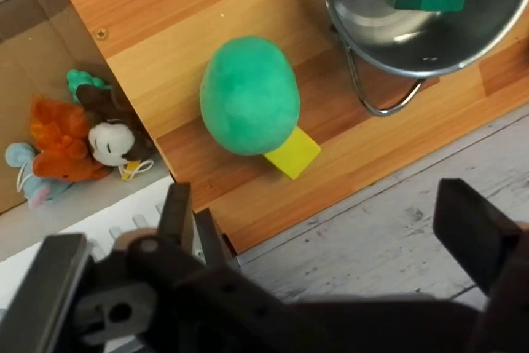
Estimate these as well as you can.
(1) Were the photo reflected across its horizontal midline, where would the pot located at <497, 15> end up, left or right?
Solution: Right.
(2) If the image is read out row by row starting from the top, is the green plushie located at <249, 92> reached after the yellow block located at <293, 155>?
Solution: No.
